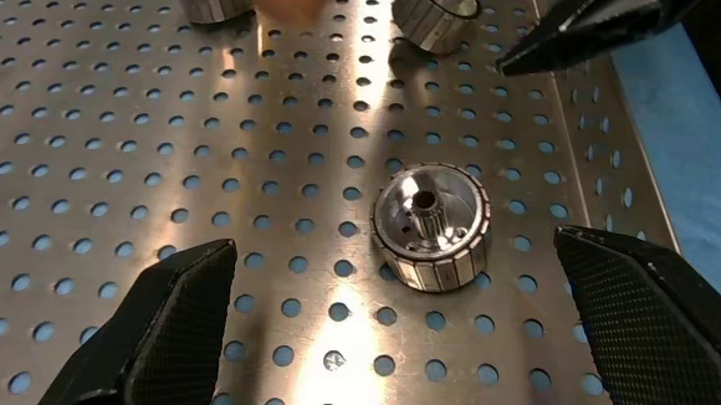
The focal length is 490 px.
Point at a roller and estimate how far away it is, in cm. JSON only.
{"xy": [431, 225], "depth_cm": 14.9}
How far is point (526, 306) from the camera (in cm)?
15.2
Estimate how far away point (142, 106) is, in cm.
20.6
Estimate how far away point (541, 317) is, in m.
0.150
